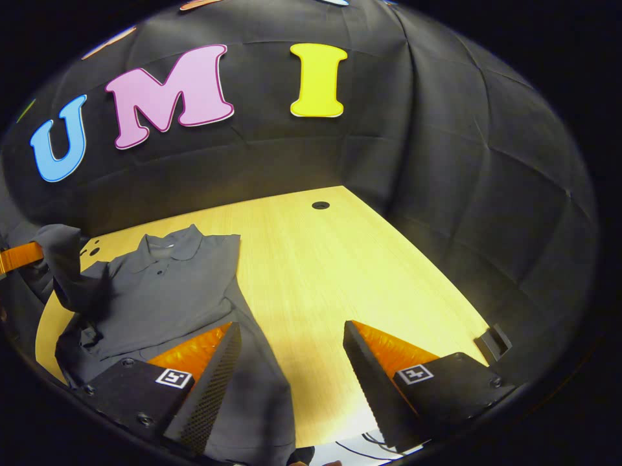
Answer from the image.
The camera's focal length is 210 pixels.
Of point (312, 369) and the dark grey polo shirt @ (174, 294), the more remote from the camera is the dark grey polo shirt @ (174, 294).
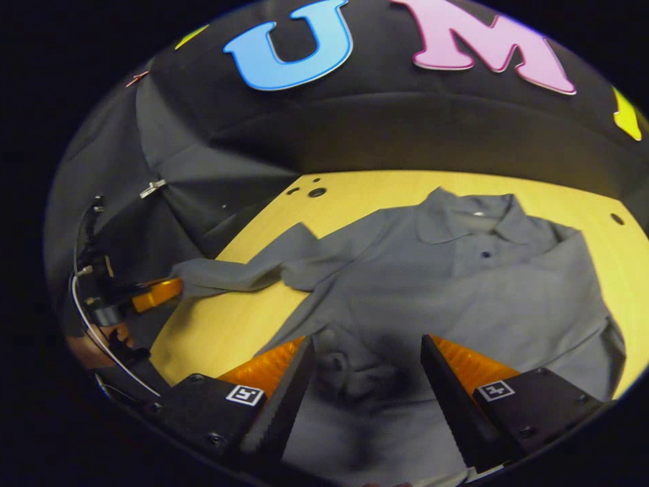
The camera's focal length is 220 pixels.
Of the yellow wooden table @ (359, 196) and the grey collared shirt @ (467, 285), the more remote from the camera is the yellow wooden table.
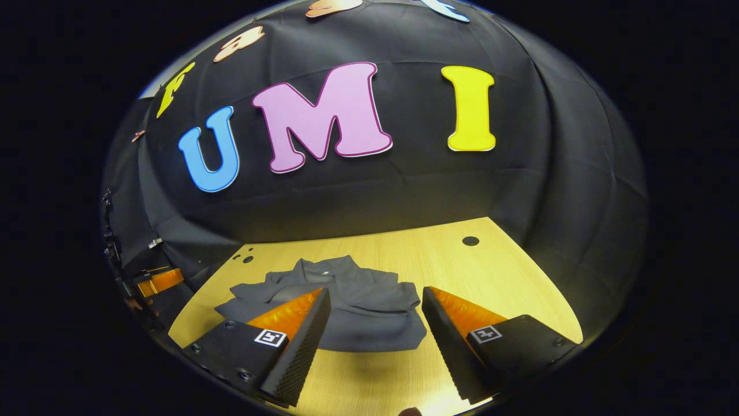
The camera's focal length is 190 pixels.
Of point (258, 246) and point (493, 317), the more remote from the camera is point (258, 246).
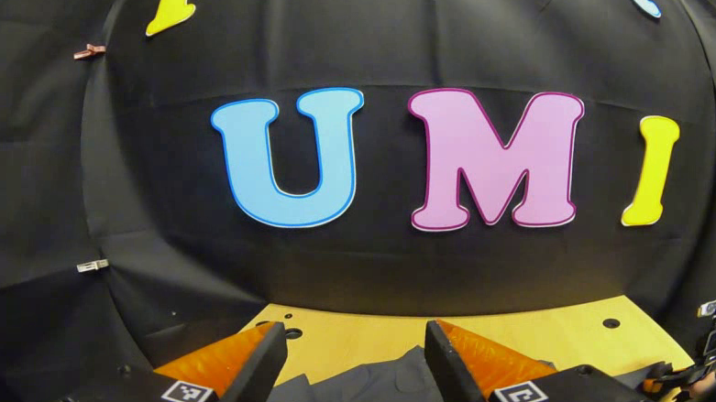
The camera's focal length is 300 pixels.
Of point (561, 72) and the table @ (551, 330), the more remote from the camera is the table @ (551, 330).
